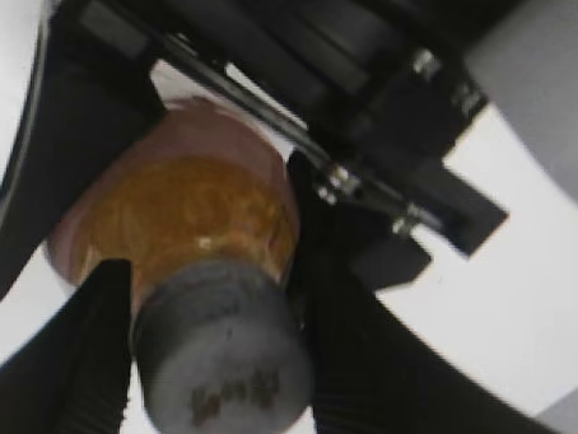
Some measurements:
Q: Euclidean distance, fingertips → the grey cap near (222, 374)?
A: approx 0.025 metres
